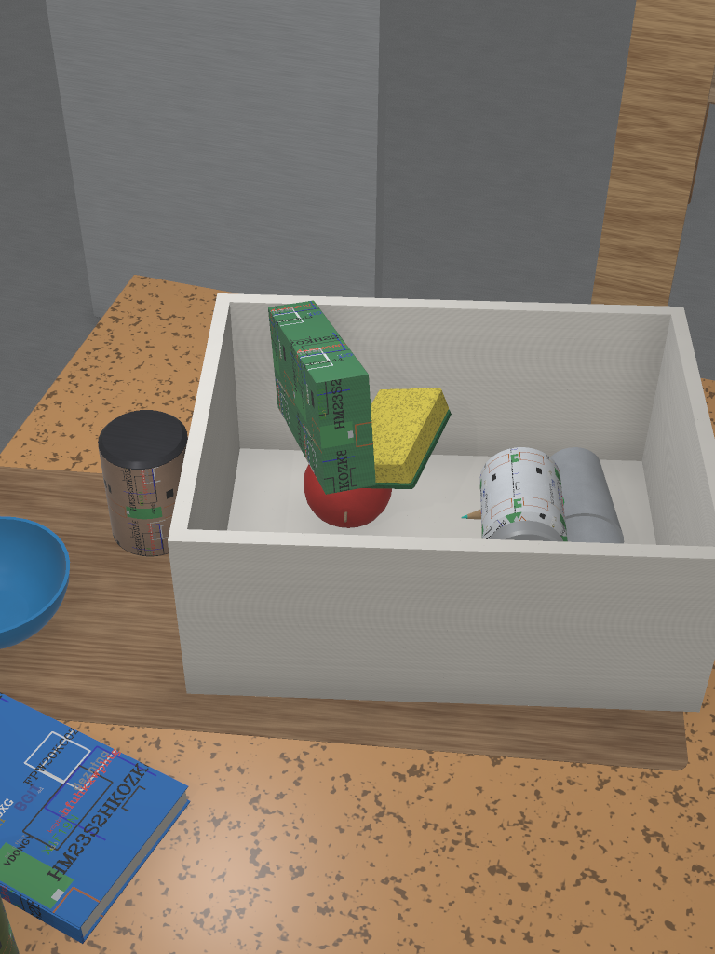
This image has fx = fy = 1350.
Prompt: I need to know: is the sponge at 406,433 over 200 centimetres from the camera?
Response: No

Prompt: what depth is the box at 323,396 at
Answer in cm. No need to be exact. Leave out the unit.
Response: 100

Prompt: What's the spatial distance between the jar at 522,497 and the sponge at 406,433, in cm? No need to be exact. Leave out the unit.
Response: 14

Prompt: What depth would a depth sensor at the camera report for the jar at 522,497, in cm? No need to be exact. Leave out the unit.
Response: 101

